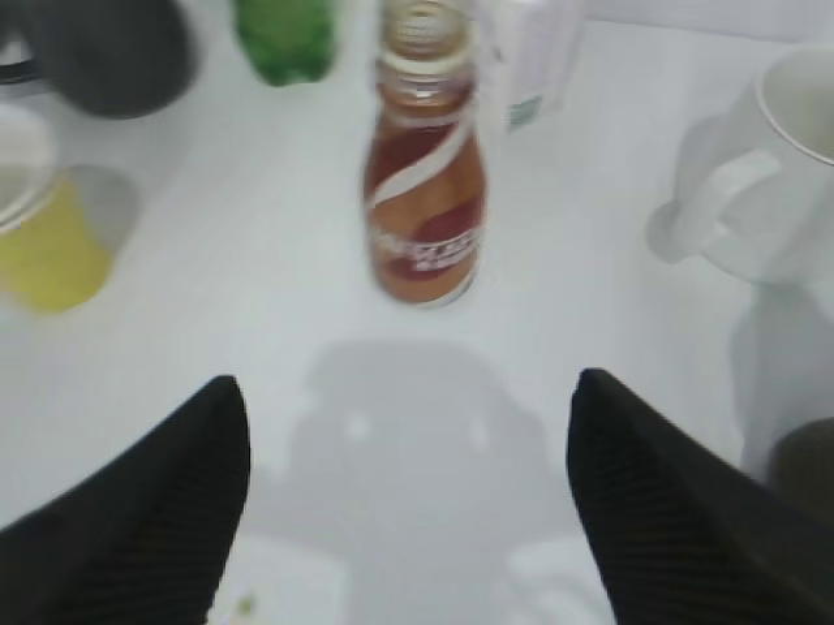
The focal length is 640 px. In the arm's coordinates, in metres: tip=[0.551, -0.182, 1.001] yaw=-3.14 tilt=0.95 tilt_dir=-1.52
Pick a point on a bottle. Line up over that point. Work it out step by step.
Bottle: at (424, 175)
Where the gripper would land: (434, 551)
Error right in the picture: about 0.001 m
Error up in the picture: about 0.113 m
Picture right, in the arm's axes = (cos(yaw), sin(yaw)) = (cos(-3.14), sin(-3.14)) = (-1.000, -0.002)
Picture up, in the arm's axes = (-sin(yaw), cos(yaw)) = (0.002, -1.000)
Move = error right * picture right + error up * picture up = 0.001 * (-1.000, -0.002) + 0.113 * (0.002, -1.000) = (-0.001, -0.113) m
New position = tip + move = (0.551, -0.182) + (-0.001, -0.113) = (0.550, -0.295) m
Length of the move = sqrt((-0.001)^2 + (-0.113)^2) = 0.113 m
Lined up to begin with (within 0.02 m)? 0.113 >= 0.02, so no
